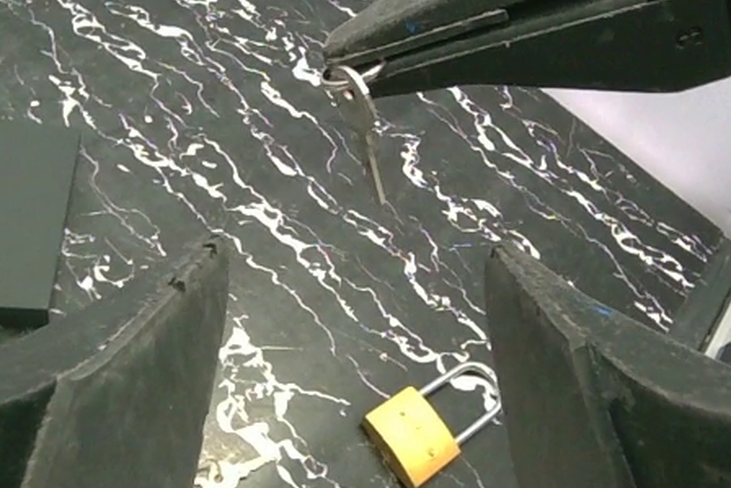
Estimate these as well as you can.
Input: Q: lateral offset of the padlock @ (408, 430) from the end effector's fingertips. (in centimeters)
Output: right by 3.2
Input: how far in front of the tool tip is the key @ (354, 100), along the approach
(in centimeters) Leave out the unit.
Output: 2.5
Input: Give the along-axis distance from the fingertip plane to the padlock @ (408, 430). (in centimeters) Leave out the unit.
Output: 8.7
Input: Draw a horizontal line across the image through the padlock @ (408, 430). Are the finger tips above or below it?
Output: Above
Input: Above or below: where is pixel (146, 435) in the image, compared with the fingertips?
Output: Below
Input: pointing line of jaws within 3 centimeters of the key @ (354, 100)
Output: Yes
